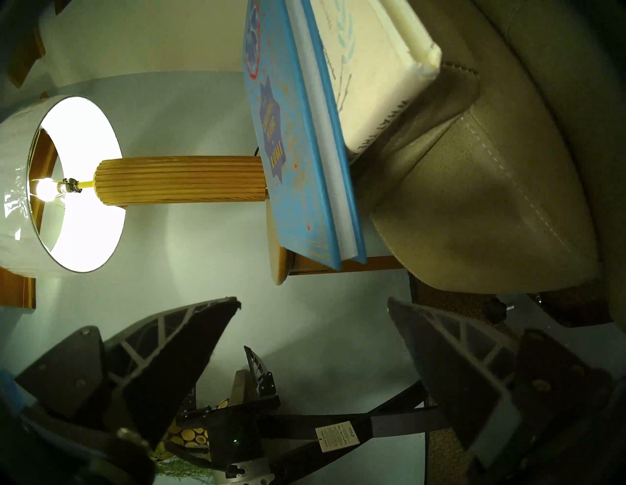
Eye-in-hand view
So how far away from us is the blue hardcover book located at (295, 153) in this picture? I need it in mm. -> 133 mm
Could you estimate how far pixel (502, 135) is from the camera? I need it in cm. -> 10.5 cm
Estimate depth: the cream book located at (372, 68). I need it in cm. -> 7.8 cm
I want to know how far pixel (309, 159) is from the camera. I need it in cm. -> 11.5 cm
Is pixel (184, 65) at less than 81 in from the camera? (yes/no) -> yes
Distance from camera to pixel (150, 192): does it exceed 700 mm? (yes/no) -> no
